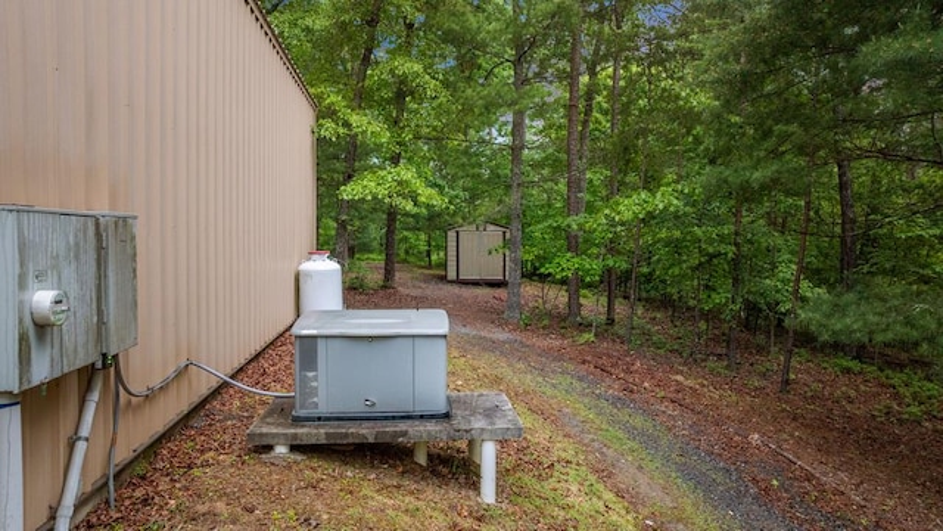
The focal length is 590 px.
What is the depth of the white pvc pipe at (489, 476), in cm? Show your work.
Edge pixels: (488, 440), (488, 504)
True span ≈ 37.8 cm
Span in pixels = 504 − 440 = 64 px
Distance from the camera = focal length × true span / span in pixels = 590 × 37.8 / 64 = 348.5 cm
